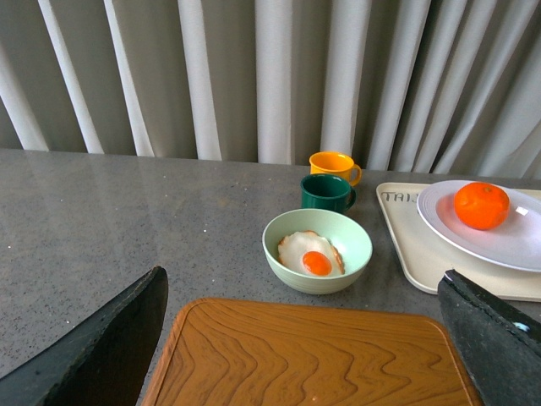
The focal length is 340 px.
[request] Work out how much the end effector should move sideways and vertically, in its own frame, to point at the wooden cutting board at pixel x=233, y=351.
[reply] Left: 2 inches, then down: 9 inches
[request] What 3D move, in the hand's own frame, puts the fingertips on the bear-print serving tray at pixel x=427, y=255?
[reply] Right: 8 inches, then down: 9 inches, then forward: 12 inches
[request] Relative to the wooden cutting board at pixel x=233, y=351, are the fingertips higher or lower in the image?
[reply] Higher
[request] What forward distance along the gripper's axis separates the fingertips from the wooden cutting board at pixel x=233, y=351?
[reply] 5 inches
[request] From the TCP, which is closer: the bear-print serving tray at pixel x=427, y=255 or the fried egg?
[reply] The fried egg
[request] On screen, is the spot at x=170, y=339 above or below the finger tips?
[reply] Below
